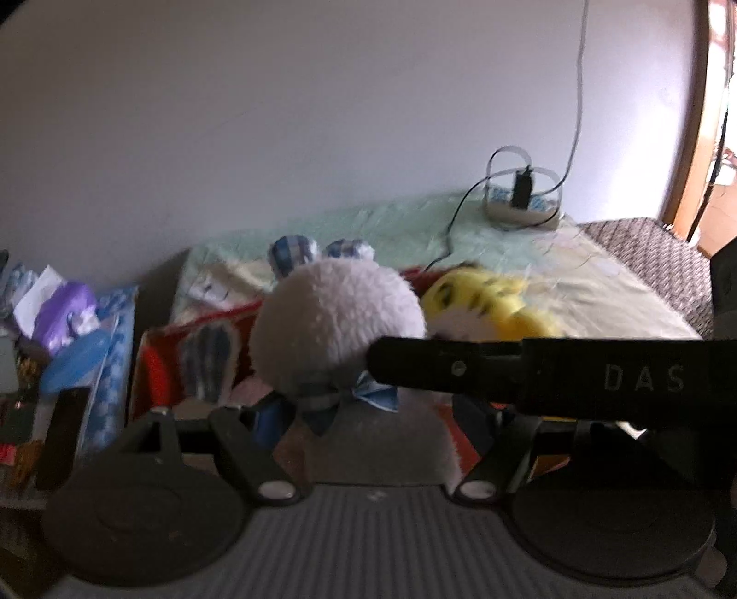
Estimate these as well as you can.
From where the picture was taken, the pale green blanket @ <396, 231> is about 59.3 centimetres away.
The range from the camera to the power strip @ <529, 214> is 60.0 centimetres.
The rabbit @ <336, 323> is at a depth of 11.6 centimetres.
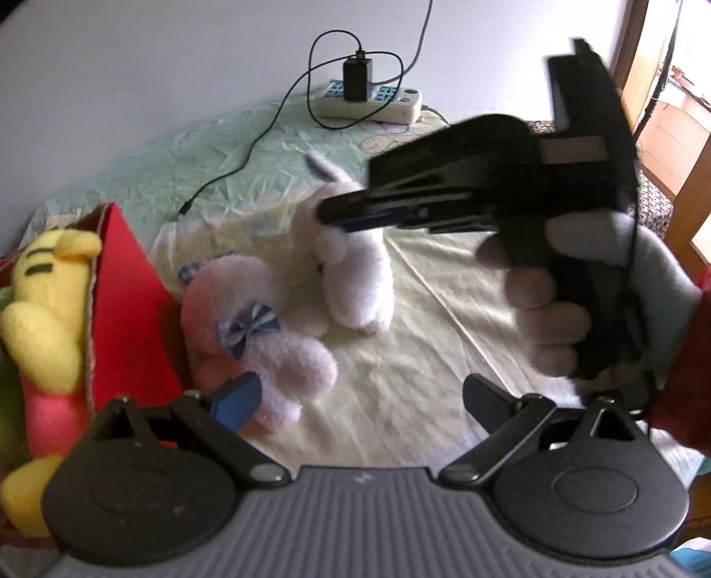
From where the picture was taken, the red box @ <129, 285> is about 16.1 centimetres away.
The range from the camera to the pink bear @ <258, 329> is 19.9 centimetres.
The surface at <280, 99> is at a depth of 51.1 centimetres.
